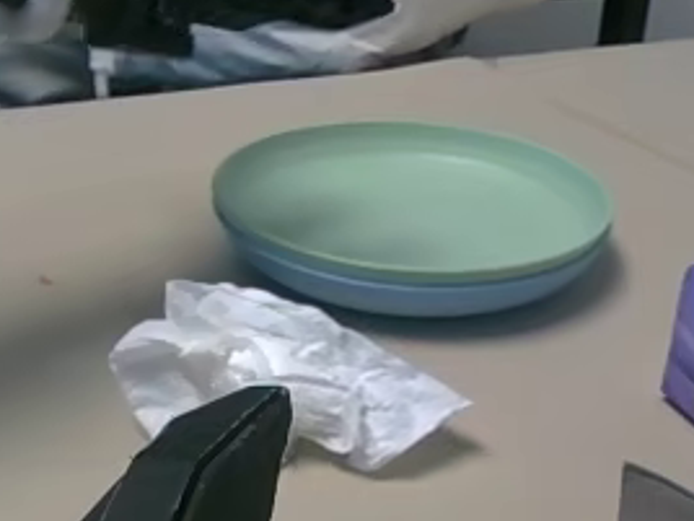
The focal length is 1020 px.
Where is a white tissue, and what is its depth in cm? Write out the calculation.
Location: (363, 400)
Edges: (117, 347), (461, 406)
Span in the image = sqrt((461 - 117)**2 + (406 - 347)**2) = 349 px
Real span ~ 11.7 cm
Depth = focal length * real span / span in the image = 1020 * 11.7 / 349 = 34.2 cm
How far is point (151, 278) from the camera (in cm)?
45.5
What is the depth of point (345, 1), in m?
0.405
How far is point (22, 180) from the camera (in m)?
0.538
